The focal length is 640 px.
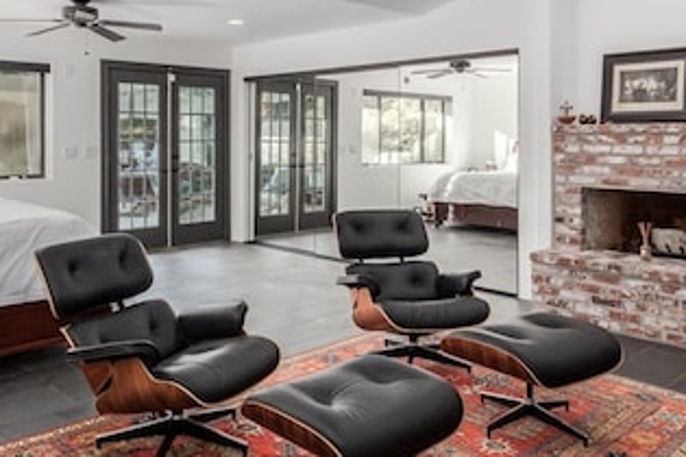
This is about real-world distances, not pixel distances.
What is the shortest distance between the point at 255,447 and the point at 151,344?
2.41 feet

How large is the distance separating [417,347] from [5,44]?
16.4 ft

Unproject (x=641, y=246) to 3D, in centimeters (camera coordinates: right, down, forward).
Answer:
(222, 10, 518)

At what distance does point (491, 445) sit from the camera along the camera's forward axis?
3.11 m

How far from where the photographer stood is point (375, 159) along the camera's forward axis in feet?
27.7

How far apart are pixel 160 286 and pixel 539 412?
3623 mm

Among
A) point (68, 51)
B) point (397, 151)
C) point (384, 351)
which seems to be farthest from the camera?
point (397, 151)

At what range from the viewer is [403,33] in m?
6.26

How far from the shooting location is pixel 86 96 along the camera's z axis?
22.2 feet

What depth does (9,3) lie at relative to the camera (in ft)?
16.1

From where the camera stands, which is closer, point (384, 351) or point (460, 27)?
point (384, 351)

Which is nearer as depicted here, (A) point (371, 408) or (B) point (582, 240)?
(A) point (371, 408)

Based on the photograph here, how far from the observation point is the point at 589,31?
5.14 meters

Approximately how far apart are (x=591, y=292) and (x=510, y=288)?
3.57ft

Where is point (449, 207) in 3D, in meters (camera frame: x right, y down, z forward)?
(1.45, -0.33, 9.25)

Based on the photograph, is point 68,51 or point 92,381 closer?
point 92,381

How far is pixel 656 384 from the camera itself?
3.98 metres

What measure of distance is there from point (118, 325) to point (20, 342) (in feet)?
4.51

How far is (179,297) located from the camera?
5475 millimetres

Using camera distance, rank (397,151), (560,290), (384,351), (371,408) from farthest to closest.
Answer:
(397,151) > (560,290) > (384,351) > (371,408)

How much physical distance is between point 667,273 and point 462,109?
5.32 metres

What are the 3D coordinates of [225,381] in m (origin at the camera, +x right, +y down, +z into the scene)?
(-0.48, 0.60, 2.61)

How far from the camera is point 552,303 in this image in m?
5.31
